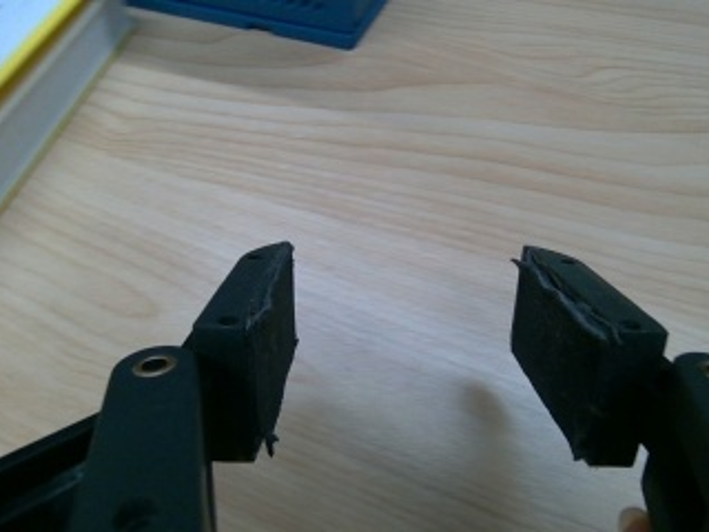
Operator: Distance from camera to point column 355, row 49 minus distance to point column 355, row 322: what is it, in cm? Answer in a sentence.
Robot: Subtracting the depth of point column 355, row 322 from that of point column 355, row 49 gives 7.3 cm.
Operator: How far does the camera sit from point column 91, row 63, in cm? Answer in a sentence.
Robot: The distance between the lens and point column 91, row 63 is 19.6 cm.
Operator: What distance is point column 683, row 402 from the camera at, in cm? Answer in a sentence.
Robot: The range from the camera to point column 683, row 402 is 6.2 cm.
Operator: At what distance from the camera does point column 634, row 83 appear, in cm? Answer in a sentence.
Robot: From the lens, point column 634, row 83 is about 18.4 cm away.
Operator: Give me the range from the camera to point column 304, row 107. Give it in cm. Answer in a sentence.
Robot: Measured from the camera, point column 304, row 107 is 18.1 cm away.
